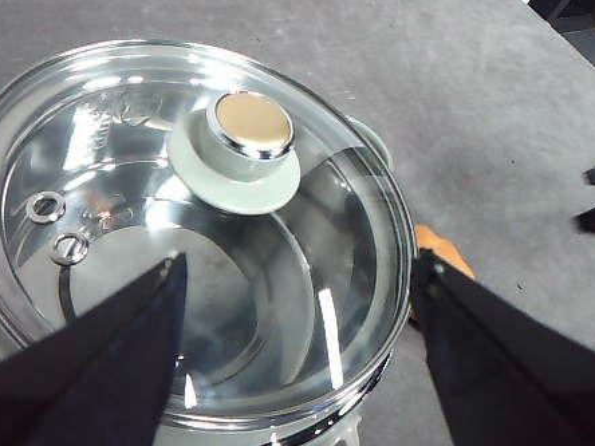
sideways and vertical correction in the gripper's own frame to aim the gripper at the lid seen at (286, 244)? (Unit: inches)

left 0.4 inches, down 5.7 inches

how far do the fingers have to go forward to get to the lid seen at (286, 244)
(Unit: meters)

0.266 meters

